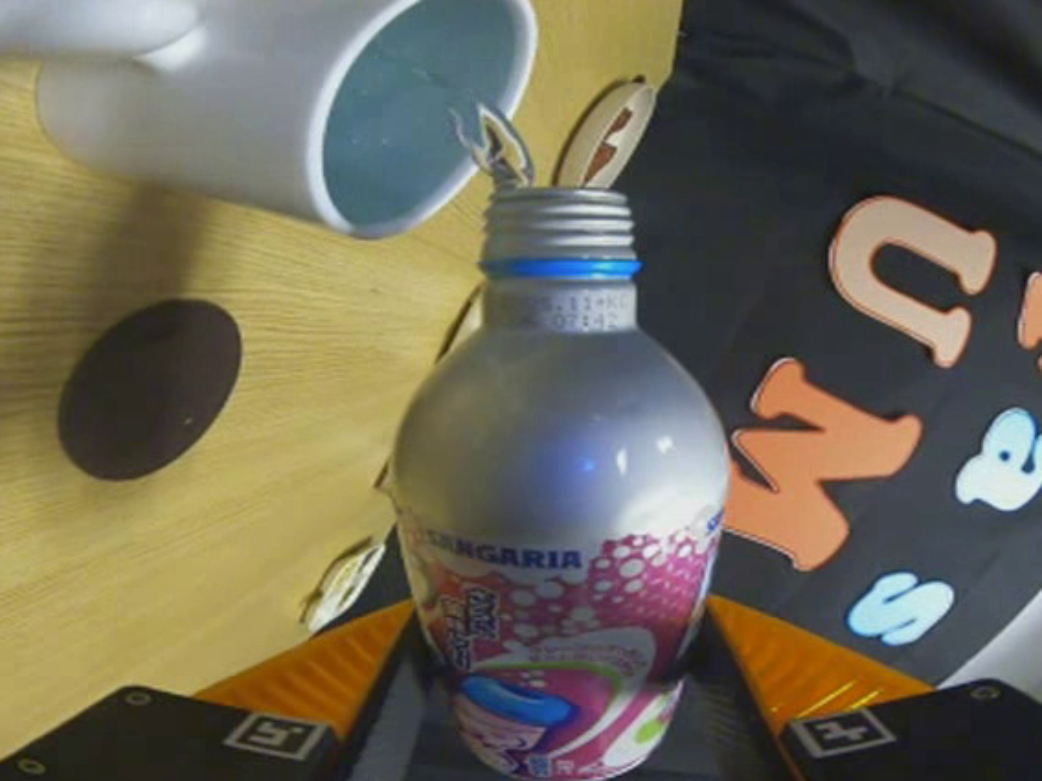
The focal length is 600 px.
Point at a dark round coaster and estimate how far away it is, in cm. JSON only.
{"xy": [149, 388], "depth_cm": 22.5}
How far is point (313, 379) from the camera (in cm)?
37.6
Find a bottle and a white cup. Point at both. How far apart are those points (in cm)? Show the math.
Bottle: at (557, 515), depth ≈ 9.0 cm
White cup: at (291, 81), depth ≈ 8.0 cm
Difference across the image ≈ 9.2 cm
Depth difference = 9.0 − 8.0 = 1.0 cm
Total distance = √(difference across the image² + depth difference²) = √(9.2² + 1.0²) = 9.3 cm
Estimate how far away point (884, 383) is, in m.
0.82
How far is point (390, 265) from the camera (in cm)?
37.9
